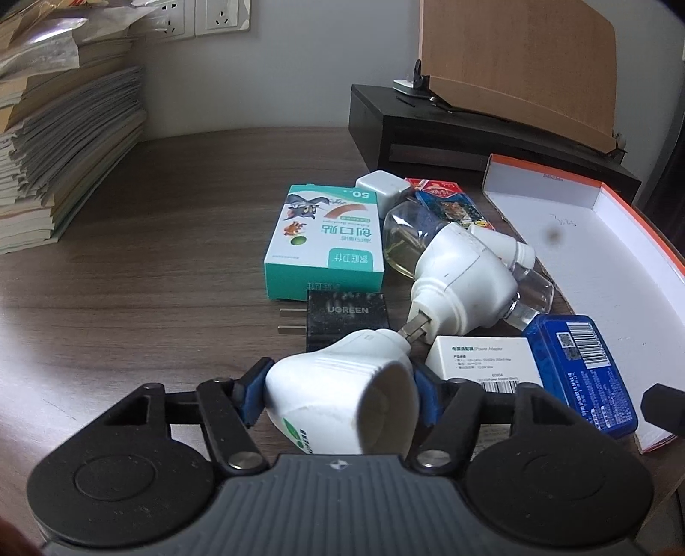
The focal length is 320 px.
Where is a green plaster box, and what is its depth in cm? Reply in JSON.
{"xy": [324, 244], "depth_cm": 19.4}
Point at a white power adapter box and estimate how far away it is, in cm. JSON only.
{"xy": [498, 363], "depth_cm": 14.7}
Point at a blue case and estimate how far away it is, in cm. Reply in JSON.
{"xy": [576, 365], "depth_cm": 13.9}
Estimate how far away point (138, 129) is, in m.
0.389
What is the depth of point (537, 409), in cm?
8.1
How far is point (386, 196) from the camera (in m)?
0.258
